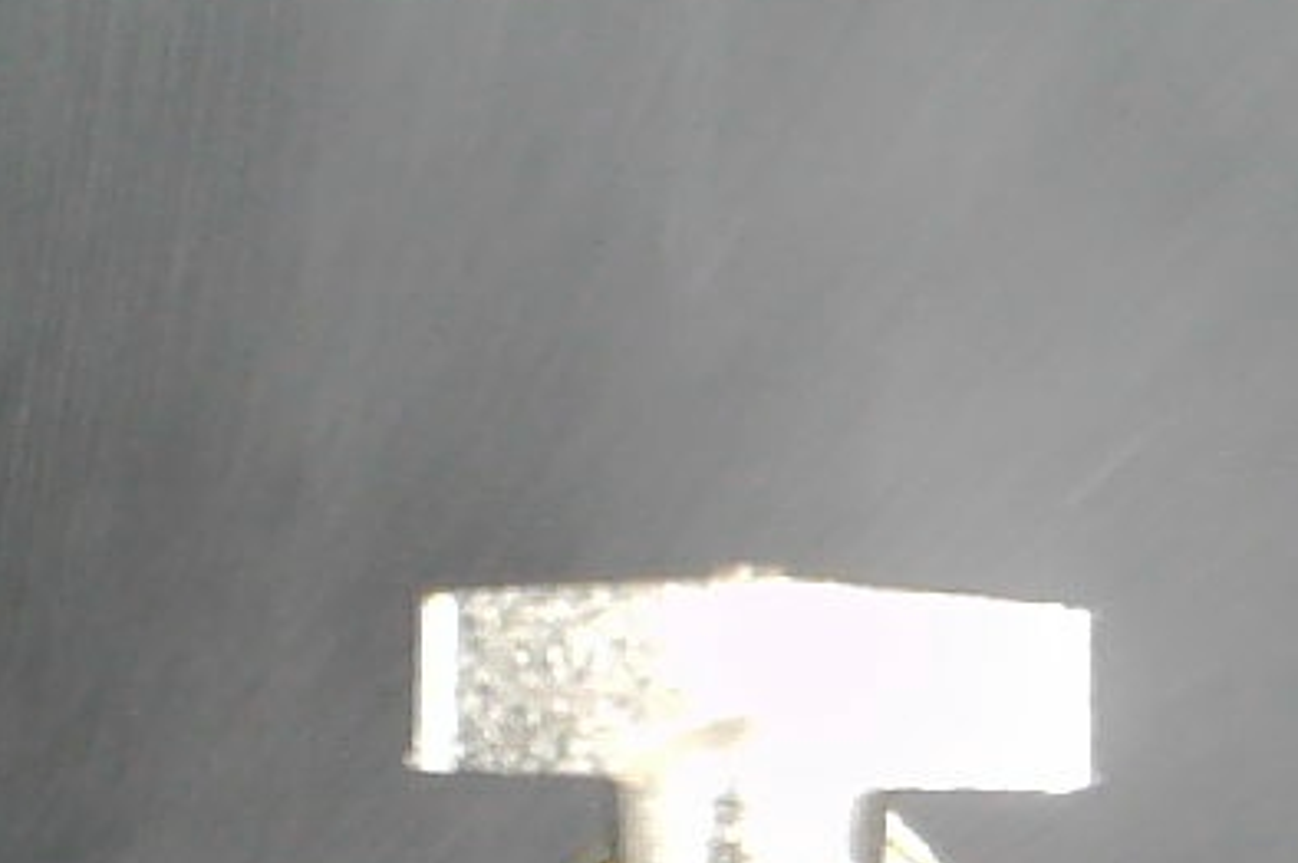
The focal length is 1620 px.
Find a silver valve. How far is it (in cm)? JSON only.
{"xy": [756, 693], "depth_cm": 10.4}
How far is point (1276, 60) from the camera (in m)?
0.252
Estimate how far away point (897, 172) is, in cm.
25.7
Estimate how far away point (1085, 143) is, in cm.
25.1
